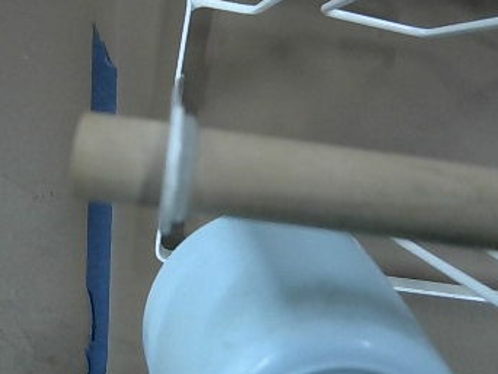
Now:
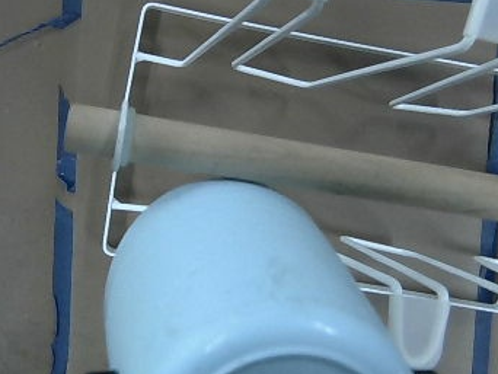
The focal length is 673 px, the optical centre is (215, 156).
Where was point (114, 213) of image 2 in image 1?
hidden
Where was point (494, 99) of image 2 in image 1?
out of view
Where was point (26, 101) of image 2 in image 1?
[51, 44]
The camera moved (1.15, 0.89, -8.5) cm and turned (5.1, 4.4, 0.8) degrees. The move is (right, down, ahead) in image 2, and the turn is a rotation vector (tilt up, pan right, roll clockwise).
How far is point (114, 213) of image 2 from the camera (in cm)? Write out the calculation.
In image 1: hidden, so can't triangulate
Depth by eye ≈ 35.6 cm
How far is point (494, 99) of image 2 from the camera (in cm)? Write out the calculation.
In image 1: out of view, so can't triangulate
Depth by eye ≈ 37.6 cm
